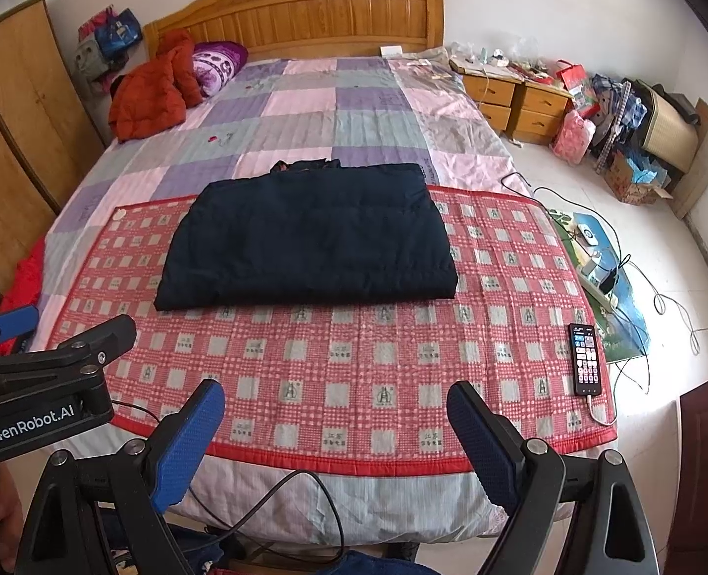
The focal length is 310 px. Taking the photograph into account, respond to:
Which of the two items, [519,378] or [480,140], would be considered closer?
[519,378]

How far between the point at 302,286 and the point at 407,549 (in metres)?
0.763

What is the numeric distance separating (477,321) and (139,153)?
5.111ft

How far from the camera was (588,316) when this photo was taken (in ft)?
1.936

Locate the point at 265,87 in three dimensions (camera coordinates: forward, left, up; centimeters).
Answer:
(138.1, 47.5, 111.3)

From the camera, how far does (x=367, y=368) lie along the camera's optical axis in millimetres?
530

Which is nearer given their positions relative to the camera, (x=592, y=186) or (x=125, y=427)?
(x=125, y=427)

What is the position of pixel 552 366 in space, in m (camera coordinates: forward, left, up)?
(0.529, -0.418, -0.160)

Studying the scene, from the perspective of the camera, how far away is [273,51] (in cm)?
161.3

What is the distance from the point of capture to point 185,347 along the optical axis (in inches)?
21.88

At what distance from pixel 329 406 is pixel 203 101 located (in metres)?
1.727

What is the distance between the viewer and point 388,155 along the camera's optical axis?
93.4 cm

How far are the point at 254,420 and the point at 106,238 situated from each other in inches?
32.95

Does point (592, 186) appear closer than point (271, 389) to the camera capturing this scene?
No

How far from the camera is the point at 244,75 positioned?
1551mm

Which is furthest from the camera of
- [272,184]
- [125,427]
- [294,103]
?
[294,103]

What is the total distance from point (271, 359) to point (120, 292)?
509mm

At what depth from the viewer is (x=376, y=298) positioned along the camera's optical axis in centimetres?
59.0

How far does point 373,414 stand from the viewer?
48.6 centimetres

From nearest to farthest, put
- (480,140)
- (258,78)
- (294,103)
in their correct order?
(480,140), (294,103), (258,78)

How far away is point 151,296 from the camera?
640mm

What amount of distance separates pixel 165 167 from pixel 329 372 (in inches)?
41.76

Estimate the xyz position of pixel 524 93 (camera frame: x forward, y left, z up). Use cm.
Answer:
(155.8, -118.9, 134.7)
